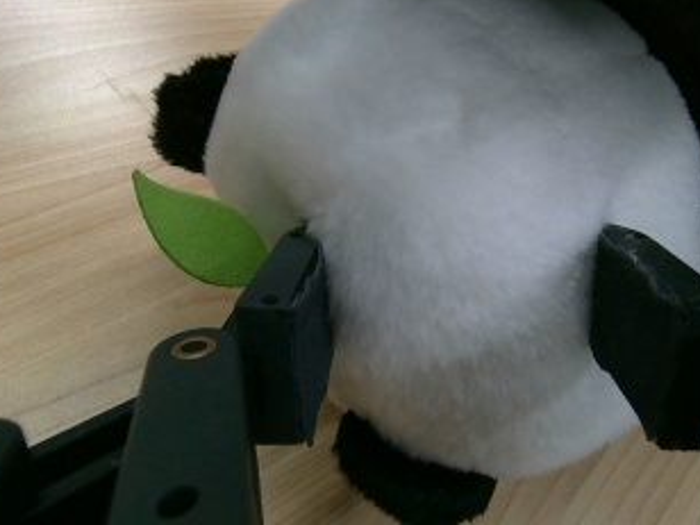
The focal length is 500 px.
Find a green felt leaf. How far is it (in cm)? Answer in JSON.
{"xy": [201, 230], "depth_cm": 11.9}
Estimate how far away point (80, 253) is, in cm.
15.6
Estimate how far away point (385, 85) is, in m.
0.089
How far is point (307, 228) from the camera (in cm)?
9.6
